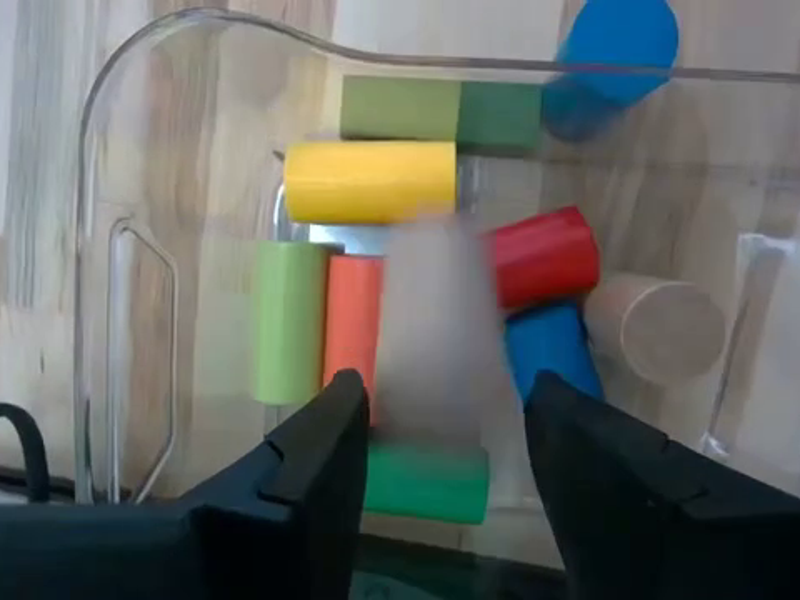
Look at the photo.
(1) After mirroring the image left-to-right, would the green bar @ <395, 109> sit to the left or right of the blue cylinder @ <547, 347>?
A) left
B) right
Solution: B) right
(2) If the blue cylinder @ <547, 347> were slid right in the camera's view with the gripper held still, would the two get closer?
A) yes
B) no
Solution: B) no
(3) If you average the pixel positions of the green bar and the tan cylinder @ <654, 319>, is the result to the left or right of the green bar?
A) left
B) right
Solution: B) right
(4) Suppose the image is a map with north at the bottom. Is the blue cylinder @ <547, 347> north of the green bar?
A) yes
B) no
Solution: A) yes
